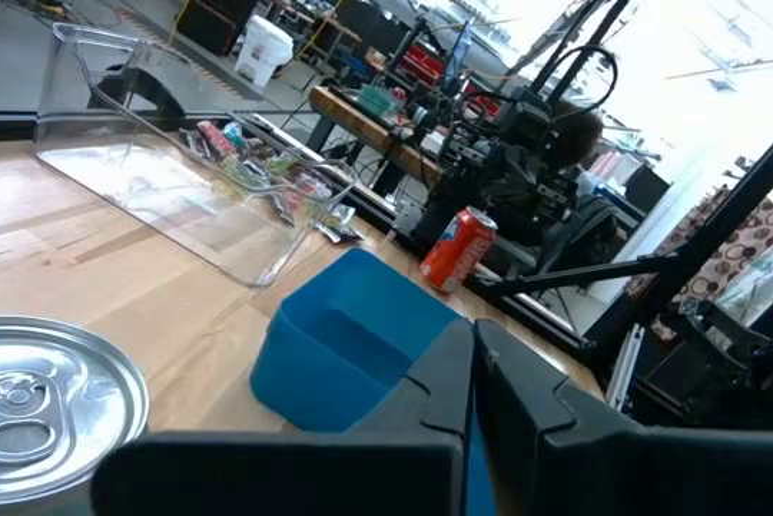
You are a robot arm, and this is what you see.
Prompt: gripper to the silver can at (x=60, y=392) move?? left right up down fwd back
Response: 20.7 centimeters left, 9.1 centimeters down, 10.6 centimeters forward

